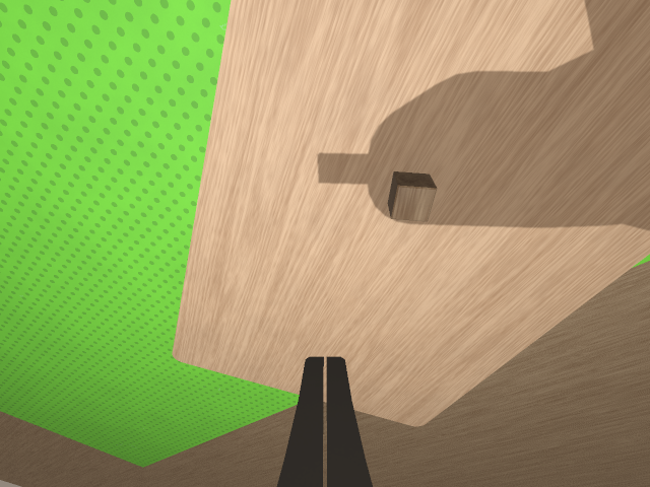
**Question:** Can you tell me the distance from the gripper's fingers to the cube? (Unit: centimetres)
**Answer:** 15.2

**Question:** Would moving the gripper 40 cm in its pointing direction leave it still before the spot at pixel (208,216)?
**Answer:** No.

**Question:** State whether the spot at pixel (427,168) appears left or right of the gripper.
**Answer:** right

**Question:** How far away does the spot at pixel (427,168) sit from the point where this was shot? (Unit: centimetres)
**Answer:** 24.2

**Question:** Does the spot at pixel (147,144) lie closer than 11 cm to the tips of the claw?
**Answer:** No.

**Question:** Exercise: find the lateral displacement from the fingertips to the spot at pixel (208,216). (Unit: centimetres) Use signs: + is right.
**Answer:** -10.7

